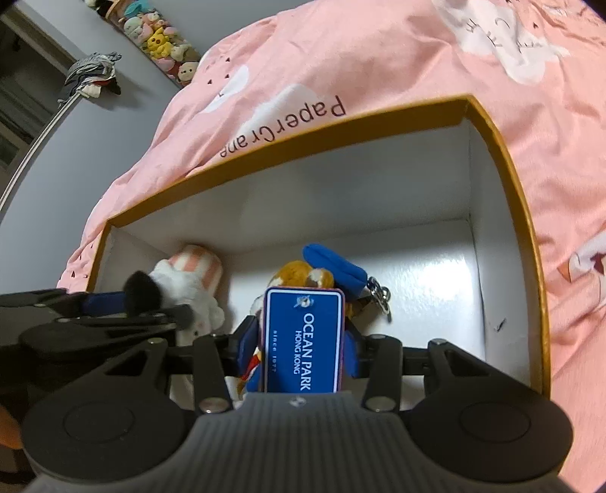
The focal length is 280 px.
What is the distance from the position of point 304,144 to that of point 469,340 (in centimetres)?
15.5

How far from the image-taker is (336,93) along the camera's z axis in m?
0.268

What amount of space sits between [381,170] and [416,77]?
0.164 meters

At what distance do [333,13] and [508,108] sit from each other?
0.805ft

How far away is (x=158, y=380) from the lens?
0.213ft

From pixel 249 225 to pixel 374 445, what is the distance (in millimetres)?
199

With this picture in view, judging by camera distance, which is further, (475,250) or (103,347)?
(475,250)

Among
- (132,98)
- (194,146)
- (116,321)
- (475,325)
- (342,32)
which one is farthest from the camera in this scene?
(132,98)

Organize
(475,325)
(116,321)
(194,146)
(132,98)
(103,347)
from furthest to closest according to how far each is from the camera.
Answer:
(132,98) > (194,146) > (475,325) > (116,321) > (103,347)

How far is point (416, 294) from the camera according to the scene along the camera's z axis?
18.4 centimetres

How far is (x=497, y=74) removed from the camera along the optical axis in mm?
184

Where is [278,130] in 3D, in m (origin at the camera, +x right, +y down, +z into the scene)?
(-0.023, -0.148, 0.314)

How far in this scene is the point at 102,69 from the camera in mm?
980

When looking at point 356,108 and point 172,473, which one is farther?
point 356,108

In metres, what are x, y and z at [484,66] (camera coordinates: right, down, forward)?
(0.193, -0.195, 0.195)

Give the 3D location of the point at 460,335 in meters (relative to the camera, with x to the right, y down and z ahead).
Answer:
(0.105, 0.051, 0.156)

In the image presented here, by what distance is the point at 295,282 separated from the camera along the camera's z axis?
151 mm

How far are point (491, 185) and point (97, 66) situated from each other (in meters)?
1.733

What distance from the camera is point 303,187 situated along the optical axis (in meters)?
0.176

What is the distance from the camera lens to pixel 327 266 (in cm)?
15.0

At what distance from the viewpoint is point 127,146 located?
132.0 centimetres

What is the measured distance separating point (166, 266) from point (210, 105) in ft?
1.095

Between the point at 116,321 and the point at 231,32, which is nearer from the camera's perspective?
the point at 116,321
